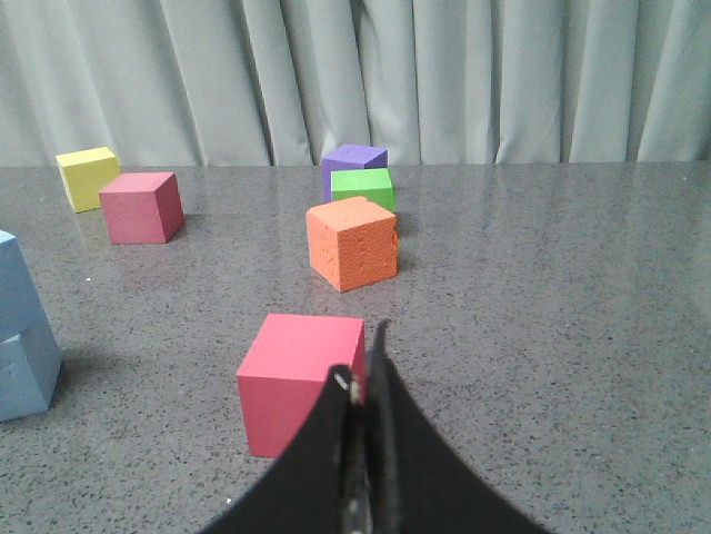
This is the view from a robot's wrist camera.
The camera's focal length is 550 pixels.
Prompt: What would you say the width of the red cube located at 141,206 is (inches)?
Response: 3.3 inches

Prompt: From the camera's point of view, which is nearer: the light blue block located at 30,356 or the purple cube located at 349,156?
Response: the light blue block

